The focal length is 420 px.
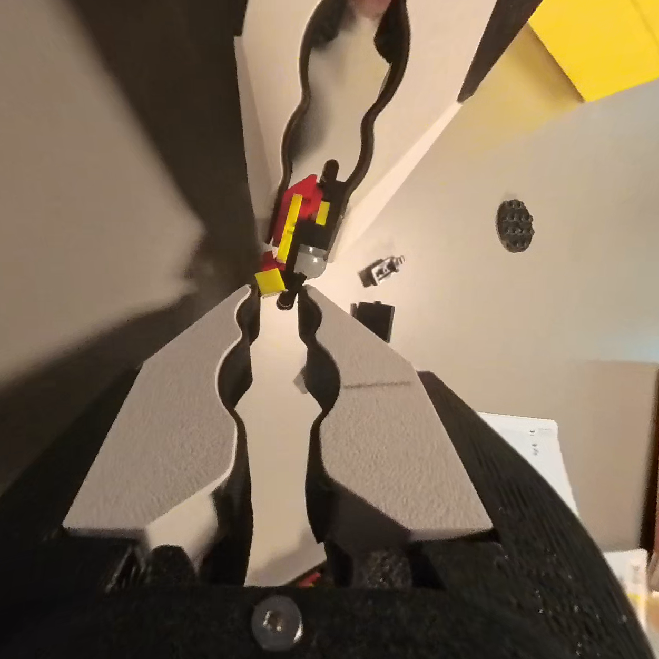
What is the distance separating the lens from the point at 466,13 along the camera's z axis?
124 millimetres

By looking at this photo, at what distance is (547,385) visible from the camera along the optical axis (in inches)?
11.48

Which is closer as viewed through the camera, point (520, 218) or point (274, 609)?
point (274, 609)

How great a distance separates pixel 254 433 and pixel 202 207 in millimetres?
87

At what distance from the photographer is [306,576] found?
169mm

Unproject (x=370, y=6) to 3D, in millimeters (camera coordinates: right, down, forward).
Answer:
(14, -122, 163)

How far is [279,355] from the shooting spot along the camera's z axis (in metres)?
0.169

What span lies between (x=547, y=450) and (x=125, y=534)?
0.276 m

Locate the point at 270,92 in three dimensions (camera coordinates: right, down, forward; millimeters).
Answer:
(-19, -73, 129)

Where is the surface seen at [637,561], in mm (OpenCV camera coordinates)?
(222, 170, 343)

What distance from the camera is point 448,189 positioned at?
0.792 feet

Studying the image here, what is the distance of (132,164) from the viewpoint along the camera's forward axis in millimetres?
137

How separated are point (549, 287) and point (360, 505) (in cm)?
27.5

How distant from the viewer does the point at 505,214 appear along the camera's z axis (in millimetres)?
268

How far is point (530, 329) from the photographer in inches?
11.18

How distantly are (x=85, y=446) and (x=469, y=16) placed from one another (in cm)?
14.6

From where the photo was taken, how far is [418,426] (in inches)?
3.32

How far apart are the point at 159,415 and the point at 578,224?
33.9 cm

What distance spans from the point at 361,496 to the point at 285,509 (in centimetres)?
10.9
